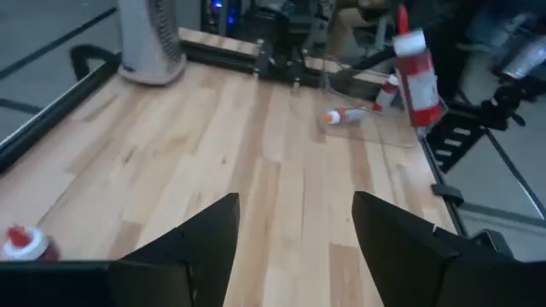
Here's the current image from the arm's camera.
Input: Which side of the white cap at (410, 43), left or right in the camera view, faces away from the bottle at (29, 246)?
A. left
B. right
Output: B.
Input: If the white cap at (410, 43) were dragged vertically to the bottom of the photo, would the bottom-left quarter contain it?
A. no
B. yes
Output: A.
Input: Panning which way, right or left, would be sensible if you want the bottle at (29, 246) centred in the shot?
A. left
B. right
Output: A.
